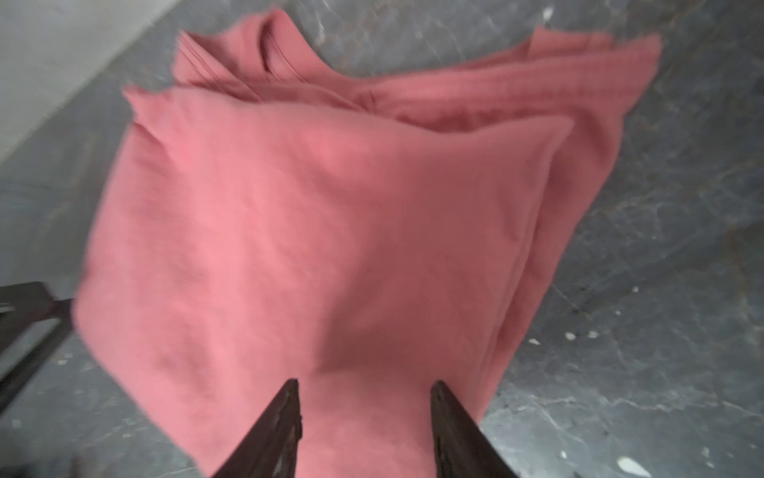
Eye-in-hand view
- Right or left: which way to slide the gripper toward the cloth at x=266, y=196?
= left
- Distance the end effector must still advance to draw level with the cloth at x=266, y=196, in centimeters?
= 5.8
